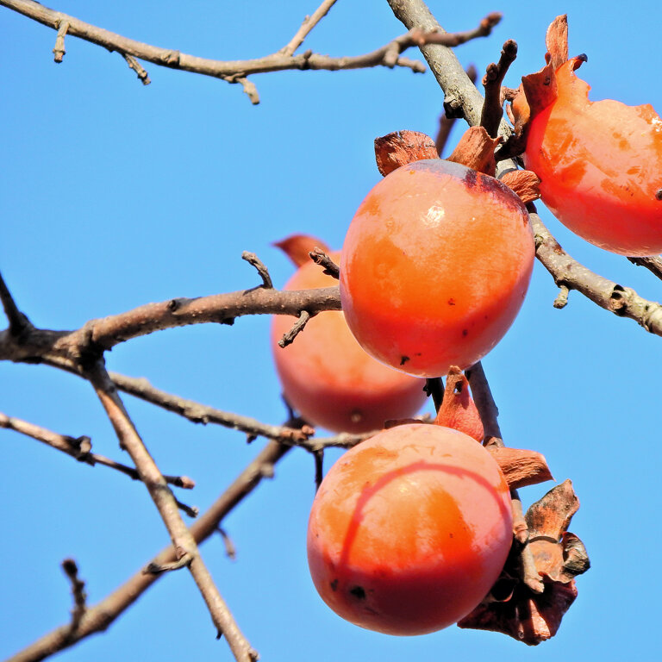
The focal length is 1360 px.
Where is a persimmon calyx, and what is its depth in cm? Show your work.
Position in the image: (551, 568)
Opposite edges: (510, 635), (572, 485)
Size in the image = sqrt((572 - 510)^2 + (635 - 485)^2) = 162 px
Actual size: about 4.7 cm
Depth = focal length * actual size / size in the image = 1360 * 4.7 / 162 = 39.5 cm
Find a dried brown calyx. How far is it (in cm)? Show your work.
Position in the image: (461, 154)
Opposite edges: (374, 140), (539, 179)
Size in the image = sqrt((539 - 374)^2 + (179 - 140)^2) = 170 px
Actual size: about 5.1 cm
Depth = focal length * actual size / size in the image = 1360 * 5.1 / 170 = 40.8 cm
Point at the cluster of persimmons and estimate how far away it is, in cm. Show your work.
Position in the image: (444, 321)
Opposite edges: (369, 626), (563, 16)
Size in the image = sqrt((563 - 369)^2 + (626 - 16)^2) = 640 px
Actual size: about 18.0 cm
Depth = focal length * actual size / size in the image = 1360 * 18.0 / 640 = 38.2 cm
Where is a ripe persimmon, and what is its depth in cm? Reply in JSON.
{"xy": [615, 160], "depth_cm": 40.6}
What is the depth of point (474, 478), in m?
0.380
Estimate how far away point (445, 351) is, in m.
0.369
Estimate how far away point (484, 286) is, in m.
0.364
